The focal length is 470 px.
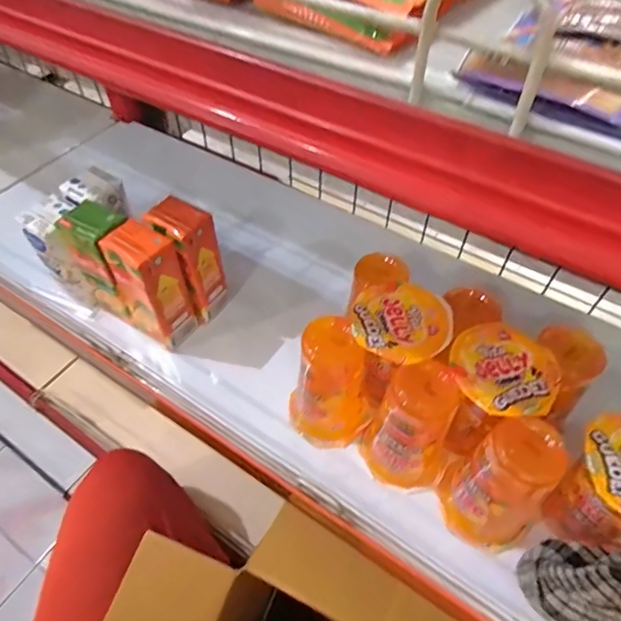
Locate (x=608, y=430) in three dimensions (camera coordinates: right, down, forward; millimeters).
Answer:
(185, 75, 294)

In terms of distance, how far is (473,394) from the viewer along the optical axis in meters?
0.308

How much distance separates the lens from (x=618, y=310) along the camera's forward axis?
1.671 feet

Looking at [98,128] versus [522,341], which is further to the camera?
[98,128]

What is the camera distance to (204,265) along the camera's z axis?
0.431 m

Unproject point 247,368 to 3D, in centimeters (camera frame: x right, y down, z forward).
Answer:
(-5.9, 5.5, 44.5)

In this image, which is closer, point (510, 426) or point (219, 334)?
point (510, 426)

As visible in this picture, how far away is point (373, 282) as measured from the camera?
37.1 cm

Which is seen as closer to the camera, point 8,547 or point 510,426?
point 510,426

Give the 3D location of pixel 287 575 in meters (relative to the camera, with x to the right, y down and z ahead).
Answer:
(-0.022, 0.255, 0.454)

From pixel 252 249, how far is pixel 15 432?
938 millimetres

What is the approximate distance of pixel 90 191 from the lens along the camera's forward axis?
44.7 cm

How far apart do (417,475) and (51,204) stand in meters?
0.397

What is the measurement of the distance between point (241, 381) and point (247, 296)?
0.322ft

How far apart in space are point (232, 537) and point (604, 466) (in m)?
0.489

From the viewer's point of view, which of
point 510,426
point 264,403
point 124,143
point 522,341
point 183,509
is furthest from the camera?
point 124,143

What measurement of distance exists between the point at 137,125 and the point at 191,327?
1.268 feet

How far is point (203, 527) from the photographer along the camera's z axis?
1.989 ft

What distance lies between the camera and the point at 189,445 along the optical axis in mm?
737

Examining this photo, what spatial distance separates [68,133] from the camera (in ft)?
2.228

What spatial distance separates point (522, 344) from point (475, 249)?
0.786ft

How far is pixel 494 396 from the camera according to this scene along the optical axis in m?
0.307

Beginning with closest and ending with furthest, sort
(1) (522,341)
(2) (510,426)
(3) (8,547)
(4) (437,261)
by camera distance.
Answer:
(2) (510,426) < (1) (522,341) < (4) (437,261) < (3) (8,547)
